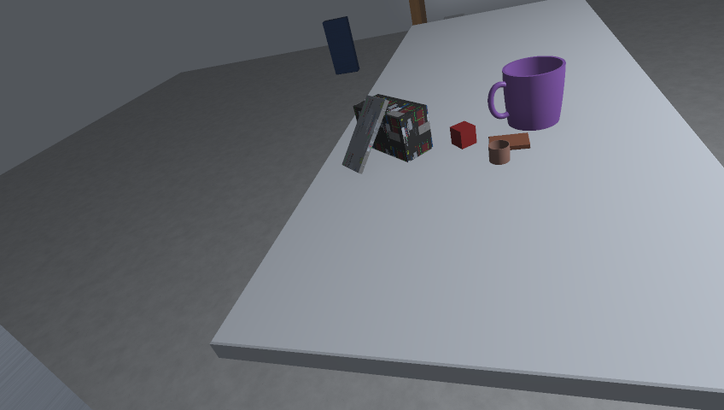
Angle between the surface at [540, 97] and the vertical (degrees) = 3
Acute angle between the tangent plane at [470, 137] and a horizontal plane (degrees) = 90
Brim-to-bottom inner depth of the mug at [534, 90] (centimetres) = 9
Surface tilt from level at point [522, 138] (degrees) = 0
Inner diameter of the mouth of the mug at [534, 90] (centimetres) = 9
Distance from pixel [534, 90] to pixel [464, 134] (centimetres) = 13
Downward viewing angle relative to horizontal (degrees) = 33
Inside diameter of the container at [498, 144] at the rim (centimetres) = 3
